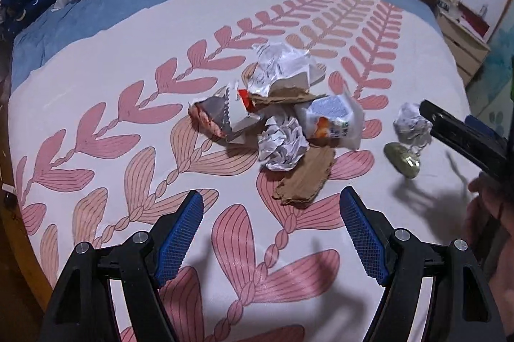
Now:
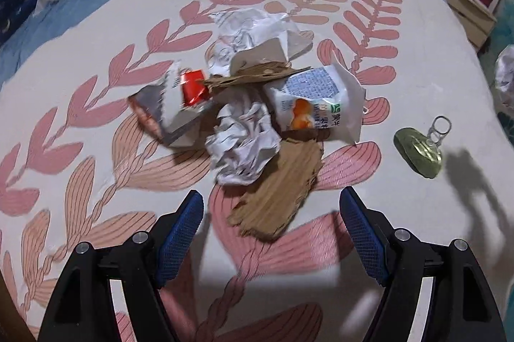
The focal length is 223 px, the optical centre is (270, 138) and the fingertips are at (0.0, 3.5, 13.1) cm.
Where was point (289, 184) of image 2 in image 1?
[313, 173]
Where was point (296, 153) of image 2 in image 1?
[316, 154]
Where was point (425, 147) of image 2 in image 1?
[407, 156]
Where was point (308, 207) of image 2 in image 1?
[325, 189]
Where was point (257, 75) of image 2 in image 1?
[294, 98]
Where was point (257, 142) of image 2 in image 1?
[297, 141]
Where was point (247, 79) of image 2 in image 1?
[289, 100]
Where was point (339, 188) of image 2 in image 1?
[344, 179]
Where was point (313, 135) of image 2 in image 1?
[328, 143]
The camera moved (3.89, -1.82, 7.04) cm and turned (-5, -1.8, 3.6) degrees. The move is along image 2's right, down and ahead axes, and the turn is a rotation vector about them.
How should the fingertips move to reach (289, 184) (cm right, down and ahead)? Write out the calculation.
In image 1: (313, 173)
Lens distortion: small
With the camera's turn undone = (313, 173) rotated by (5, 1.8, -3.6) degrees = (321, 150)
Shift in y = 150 - 184 = -34 px
Pixels from centre = 150 - 138 = 12 px
Depth = (focal length * move down - pixels from centre * move ahead) / shift = (223 * (-1.82) - 12 * 7.04) / (-34) = (-405.86 - 84.48) / (-34) = -490.34 / (-34) = 14.4 cm
Right of the camera = (x - centre x) * depth / focal length = (289 - 270) * 14.4 / 223 = 1.2 cm
Down from the camera = (y - centre y) * depth / focal length = (184 - 138) * 14.4 / 223 = 3.0 cm
Offset = (right, down, depth) - fingertips = (1.2, 3.0, 14.4) - (0.0, 3.5, 13.1) = (1.2, -0.5, 1.3) cm
Between the fingers? maybe
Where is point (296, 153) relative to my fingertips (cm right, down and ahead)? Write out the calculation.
In image 1: (316, 154)
Lens distortion: small
With the camera's turn undone = (316, 154) rotated by (5, 1.8, -3.6) degrees = (324, 131)
Shift in x = 324 - 296 = 28 px
Pixels from centre = 324 - 270 = 54 px
Depth = (focal length * move right - pixels from centre * move ahead) / shift = (223 * 3.89 - 54 * 7.04) / 28 = (867.47 - 380.16) / 28 = 487.31 / 28 = 17.4 cm
Right of the camera = (x - centre x) * depth / focal length = (296 - 270) * 17.4 / 223 = 2.0 cm
Down from the camera = (y - centre y) * depth / focal length = (153 - 138) * 17.4 / 223 = 1.2 cm
Offset = (right, down, depth) - fingertips = (2.0, 1.2, 17.4) - (0.0, 3.5, 13.1) = (2.0, -2.3, 4.3) cm
Between the fingers? no
